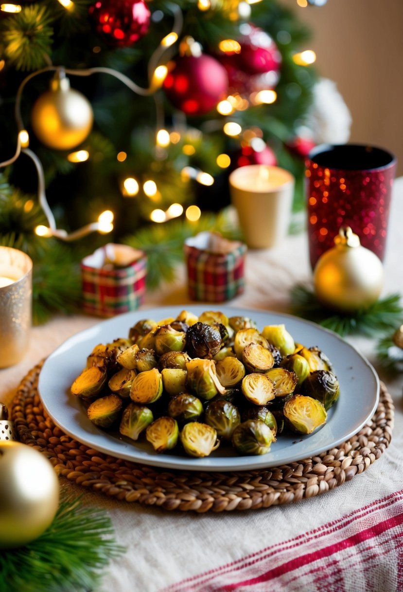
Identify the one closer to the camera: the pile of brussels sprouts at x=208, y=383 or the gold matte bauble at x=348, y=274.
The pile of brussels sprouts

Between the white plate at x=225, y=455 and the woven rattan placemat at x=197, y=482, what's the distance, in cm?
2.9 centimetres

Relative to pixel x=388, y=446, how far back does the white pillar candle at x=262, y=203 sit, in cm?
30.3 centimetres

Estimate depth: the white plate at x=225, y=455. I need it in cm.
76.1 centimetres

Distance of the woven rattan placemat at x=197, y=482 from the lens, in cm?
75.8 centimetres

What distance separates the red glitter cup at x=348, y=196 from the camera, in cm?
99.6 centimetres

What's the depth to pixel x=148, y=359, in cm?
79.1 centimetres

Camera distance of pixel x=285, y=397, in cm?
78.9 centimetres

